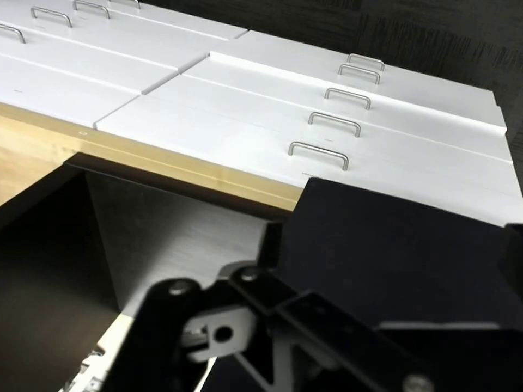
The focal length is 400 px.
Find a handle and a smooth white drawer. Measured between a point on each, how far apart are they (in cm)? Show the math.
Handle: at (306, 146), depth ~ 70.8 cm
Smooth white drawer: at (260, 50), depth ~ 110.6 cm
Gap across the image ~ 34.5 cm
Depth gap = 110.6 - 70.8 = 39.8 cm
Straight-line distance = sqrt(gap across the image**2 + depth gap**2) = sqrt(34.5**2 + 39.8**2) = 52.7 cm
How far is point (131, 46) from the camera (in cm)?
99.1
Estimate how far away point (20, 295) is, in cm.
56.2
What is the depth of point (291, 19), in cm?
133.6
